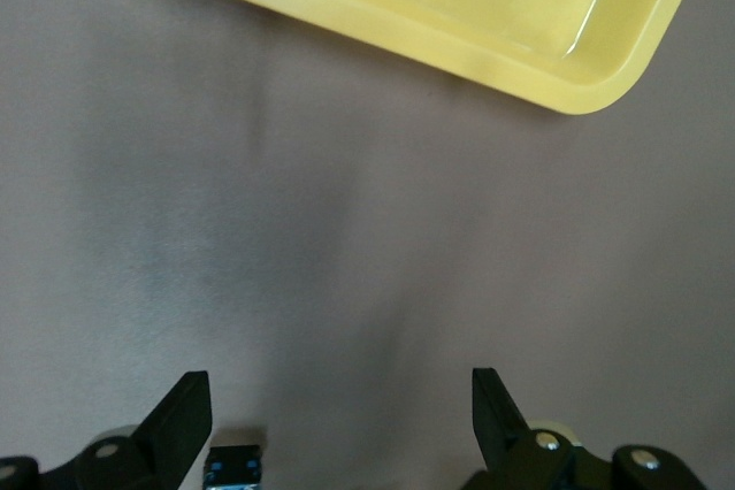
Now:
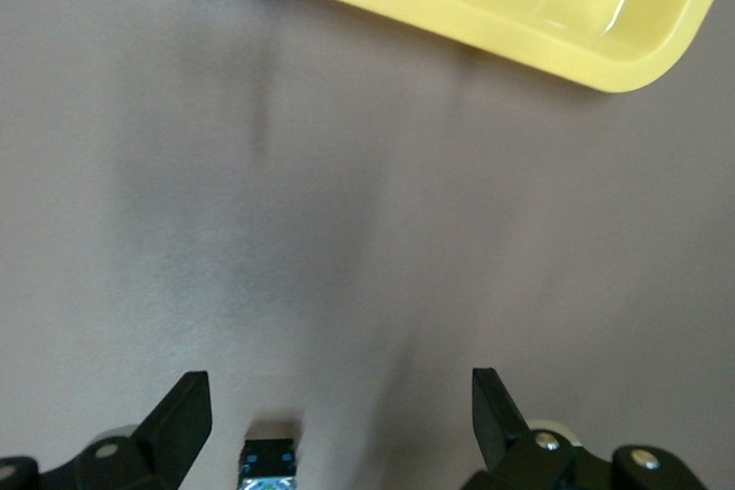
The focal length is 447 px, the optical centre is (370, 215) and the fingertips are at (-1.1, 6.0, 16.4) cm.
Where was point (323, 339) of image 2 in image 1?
[291, 347]
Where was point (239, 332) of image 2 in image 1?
[205, 342]
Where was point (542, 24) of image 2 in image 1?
[509, 48]
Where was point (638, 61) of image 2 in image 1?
[597, 85]
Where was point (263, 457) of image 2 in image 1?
[228, 464]
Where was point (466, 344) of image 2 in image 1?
[439, 345]
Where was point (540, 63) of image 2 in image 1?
[505, 87]
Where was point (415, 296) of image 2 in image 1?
[389, 300]
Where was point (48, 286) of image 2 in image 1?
[5, 296]
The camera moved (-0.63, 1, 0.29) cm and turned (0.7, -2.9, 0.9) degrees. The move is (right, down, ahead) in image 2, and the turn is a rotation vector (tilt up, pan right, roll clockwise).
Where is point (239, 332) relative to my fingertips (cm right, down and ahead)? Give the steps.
Same point in image 1: (205, 342)
Lens distortion: small
Corrected for the turn = (205, 342) rotated by (-0.7, 2.9, -0.9) degrees = (232, 348)
Parallax in y = 348 - 332 = 16 px
Pixels from centre = 348 - 215 = 133 px
Depth = (focal length · move down - pixels from centre · move ahead) / parallax = (447 · 1 - 133 · 0.29) / 16 = (447 - 38.57) / 16 = 408.43 / 16 = 25.5 cm
Right of the camera = (x - centre x) · depth / focal length = (239 - 370) · 25.5 / 447 = -7.5 cm
Down from the camera = (y - centre y) · depth / focal length = (332 - 215) · 25.5 / 447 = 6.7 cm
Offset = (right, down, depth) - fingertips = (-7.5, 6.7, 25.5) - (-1.1, 6.0, 16.4) = (-6.4, 0.7, 9.1) cm
Between the fingers? no
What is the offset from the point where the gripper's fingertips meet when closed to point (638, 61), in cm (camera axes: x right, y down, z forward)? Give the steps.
Same point in image 1: (597, 85)
Lens distortion: small
Corrected for the turn = (597, 85) rotated by (-0.7, 2.9, -0.9) degrees = (623, 84)
Parallax in y = 84 - 61 = 23 px
Pixels from centre = 84 - 215 = -131 px
Depth = (focal length · move down - pixels from centre · move ahead) / parallax = (447 · 1 - (-131) · 0.29) / 23 = (447 - (-37.99)) / 23 = 484.99 / 23 = 21.1 cm
Right of the camera ≈ 12.8 cm
Down from the camera ≈ -7.4 cm
Offset = (right, down, depth) - fingertips = (12.8, -7.4, 21.1) - (-1.1, 6.0, 16.4) = (13.9, -13.4, 4.7) cm
Between the fingers? no
